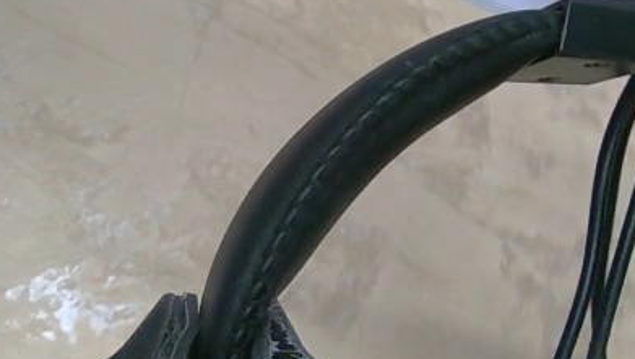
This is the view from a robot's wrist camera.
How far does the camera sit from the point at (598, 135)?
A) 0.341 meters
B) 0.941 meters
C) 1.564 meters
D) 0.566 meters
D
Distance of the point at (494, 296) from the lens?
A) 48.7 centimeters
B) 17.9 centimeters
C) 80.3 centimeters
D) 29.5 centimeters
A
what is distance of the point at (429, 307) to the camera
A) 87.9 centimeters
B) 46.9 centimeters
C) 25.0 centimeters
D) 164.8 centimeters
B
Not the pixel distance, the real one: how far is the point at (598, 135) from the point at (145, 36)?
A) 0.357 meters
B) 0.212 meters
A
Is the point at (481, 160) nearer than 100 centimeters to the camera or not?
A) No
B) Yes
B
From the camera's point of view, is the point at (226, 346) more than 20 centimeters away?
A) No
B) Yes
A
